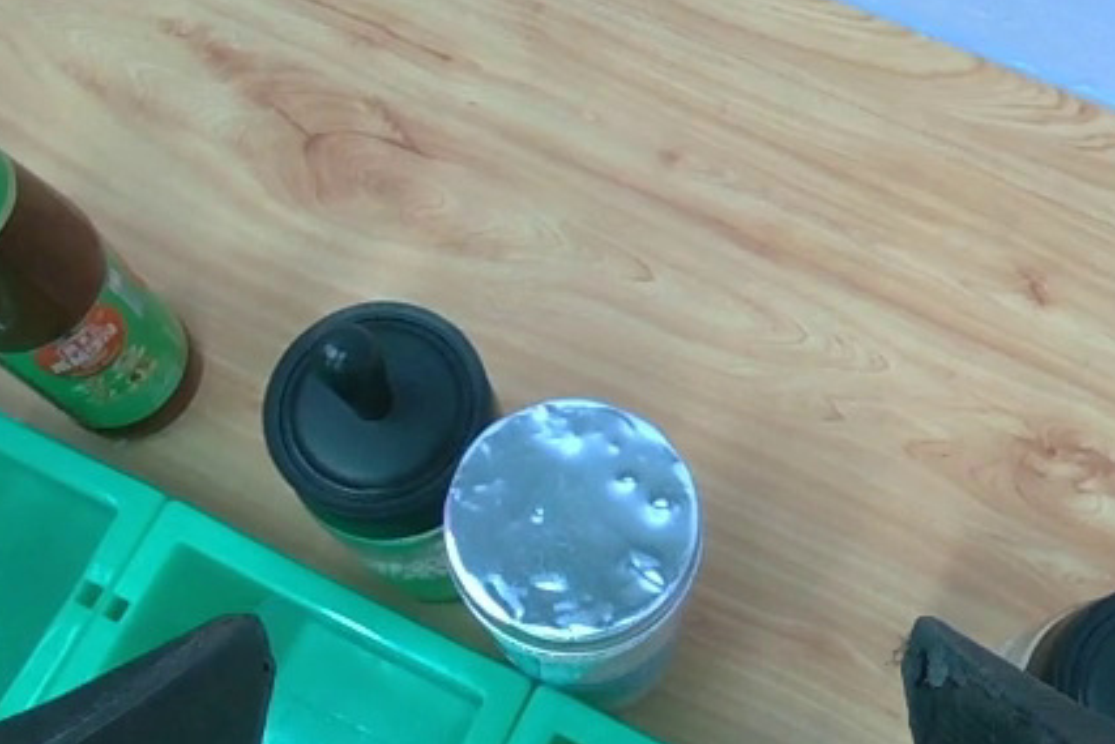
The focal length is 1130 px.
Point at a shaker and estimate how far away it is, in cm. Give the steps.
Pixel: (379, 408)
Endpoints: (349, 543), (402, 303)
Apparent size = √((402 - 349)² + (543 - 303)²) = 246 px
Real size ≈ 6.7 cm
Distance = focal length · real size / apparent size = 1130 · 6.7 / 246 = 30.8 cm
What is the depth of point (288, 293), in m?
0.432
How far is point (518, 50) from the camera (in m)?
0.461
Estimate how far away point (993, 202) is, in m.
0.437
